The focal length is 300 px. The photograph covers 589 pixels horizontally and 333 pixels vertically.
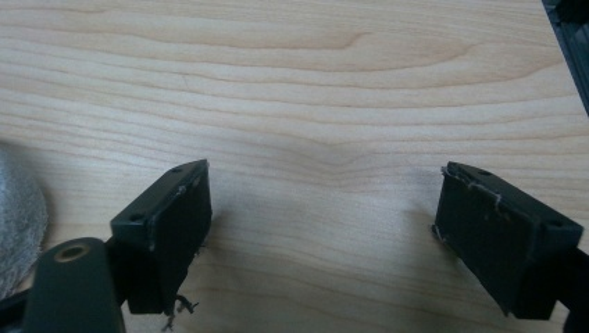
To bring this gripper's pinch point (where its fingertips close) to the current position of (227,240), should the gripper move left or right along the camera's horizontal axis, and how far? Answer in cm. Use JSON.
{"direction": "left", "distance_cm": 3.1}

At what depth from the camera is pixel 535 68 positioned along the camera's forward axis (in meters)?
0.138

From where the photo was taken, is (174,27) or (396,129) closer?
(396,129)

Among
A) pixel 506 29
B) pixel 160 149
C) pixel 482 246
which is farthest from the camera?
pixel 506 29

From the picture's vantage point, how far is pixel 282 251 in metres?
0.100

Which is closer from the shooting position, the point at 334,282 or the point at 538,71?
the point at 334,282

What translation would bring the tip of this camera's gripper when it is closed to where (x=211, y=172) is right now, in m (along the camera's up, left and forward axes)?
(0.004, 0.040, 0.001)

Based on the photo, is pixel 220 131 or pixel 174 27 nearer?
pixel 220 131

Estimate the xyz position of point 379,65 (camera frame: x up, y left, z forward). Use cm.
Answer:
(4.6, -4.0, 13.9)

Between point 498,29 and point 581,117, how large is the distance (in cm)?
5.7

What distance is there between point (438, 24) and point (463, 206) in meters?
0.113

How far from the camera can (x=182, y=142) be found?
119 millimetres

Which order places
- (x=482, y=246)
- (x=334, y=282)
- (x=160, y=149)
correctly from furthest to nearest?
(x=160, y=149), (x=334, y=282), (x=482, y=246)

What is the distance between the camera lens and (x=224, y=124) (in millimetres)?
123

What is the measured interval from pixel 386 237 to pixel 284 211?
3.6 centimetres

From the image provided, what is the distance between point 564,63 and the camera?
0.459 ft

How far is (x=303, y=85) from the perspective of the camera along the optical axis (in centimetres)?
13.3

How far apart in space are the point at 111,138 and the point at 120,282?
0.077 m

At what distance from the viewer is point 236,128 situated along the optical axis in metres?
0.122

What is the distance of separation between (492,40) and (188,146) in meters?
0.151

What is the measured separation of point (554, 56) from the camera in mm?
142

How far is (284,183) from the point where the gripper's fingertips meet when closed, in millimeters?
13

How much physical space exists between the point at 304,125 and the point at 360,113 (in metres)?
0.024

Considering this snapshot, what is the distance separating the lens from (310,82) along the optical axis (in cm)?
13.4

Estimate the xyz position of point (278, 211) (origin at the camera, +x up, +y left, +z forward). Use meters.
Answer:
(-0.016, 0.005, 0.106)

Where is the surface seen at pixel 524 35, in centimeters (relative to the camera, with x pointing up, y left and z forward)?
(6.5, -11.4, 14.8)

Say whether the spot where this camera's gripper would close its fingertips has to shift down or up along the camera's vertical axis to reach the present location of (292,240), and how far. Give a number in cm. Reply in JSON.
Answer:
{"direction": "down", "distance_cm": 1.9}
